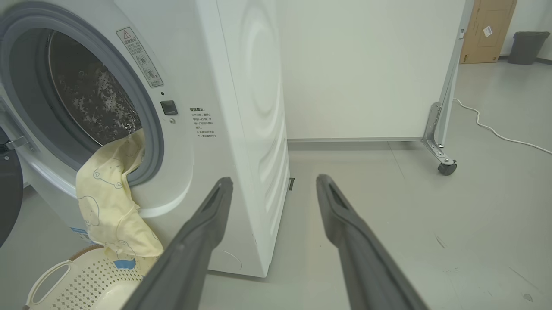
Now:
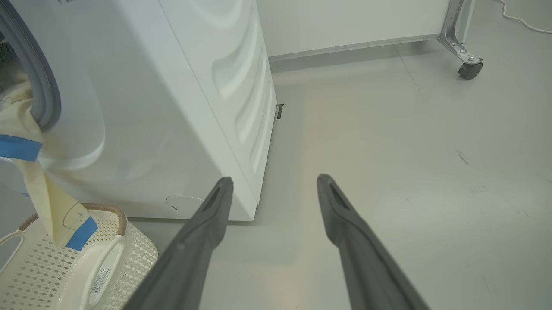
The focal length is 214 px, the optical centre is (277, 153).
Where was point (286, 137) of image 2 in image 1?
[296, 207]
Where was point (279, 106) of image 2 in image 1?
[291, 179]
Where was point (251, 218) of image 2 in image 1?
[264, 274]
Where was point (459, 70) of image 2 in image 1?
[438, 168]
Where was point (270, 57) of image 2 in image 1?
[288, 140]
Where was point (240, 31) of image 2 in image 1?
[275, 132]
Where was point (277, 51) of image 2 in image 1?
[296, 135]
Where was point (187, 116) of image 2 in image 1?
[246, 196]
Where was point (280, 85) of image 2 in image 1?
[293, 161]
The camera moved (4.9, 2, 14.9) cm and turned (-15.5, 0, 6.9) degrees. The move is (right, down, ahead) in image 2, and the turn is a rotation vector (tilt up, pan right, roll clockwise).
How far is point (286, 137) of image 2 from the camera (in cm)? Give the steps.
Match in image 1: (296, 207)
Lens distortion: small
Without the rotation = (296, 207) rotated by (15.5, 0, -6.9) degrees = (298, 146)
Shift in x = 298 - 286 = 12 px
Pixels from centre = 298 - 277 = 21 px
Depth = (focal length · move right - pixels from centre · move ahead) / shift = (214 · 4.9 - 21 · 14.9) / 12 = (1048.6 - 312.9) / 12 = 735.7 / 12 = 61.3 cm
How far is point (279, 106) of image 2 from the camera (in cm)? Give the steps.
Match in image 1: (291, 179)
Lens distortion: small
Without the rotation = (291, 179) rotated by (15.5, 0, -6.9) degrees = (291, 119)
Shift in y = 119 - 106 = 13 px
Pixels from centre = 119 - 153 = -34 px
Depth = (focal length · move down - pixels from centre · move ahead) / shift = (214 · 2 - (-34) · 14.9) / 13 = (428 - (-506.6)) / 13 = 934.6 / 13 = 71.9 cm
